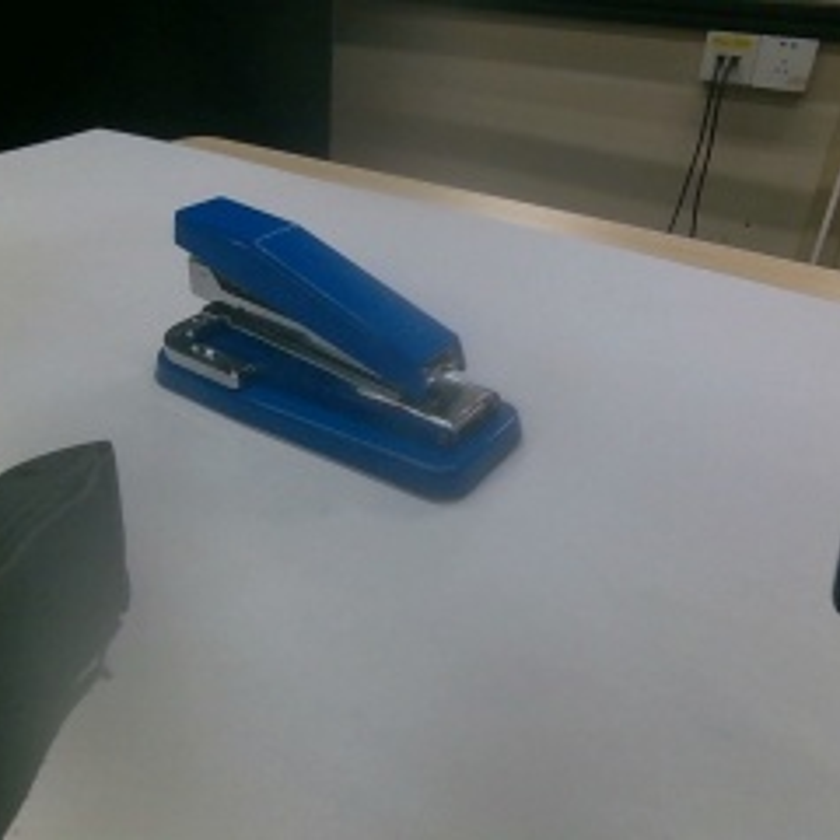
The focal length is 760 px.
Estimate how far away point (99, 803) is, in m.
0.15
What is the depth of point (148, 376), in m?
0.28
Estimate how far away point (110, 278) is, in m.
0.36
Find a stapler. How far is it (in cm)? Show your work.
Position in the image: (309, 355)
Edges: (299, 441), (369, 273)
Size in the image = sqrt((369 - 299)^2 + (441 - 273)^2) = 182 px
Real size: about 5.9 cm
Depth = focal length * real size / size in the image = 760 * 5.9 / 182 = 24.6 cm
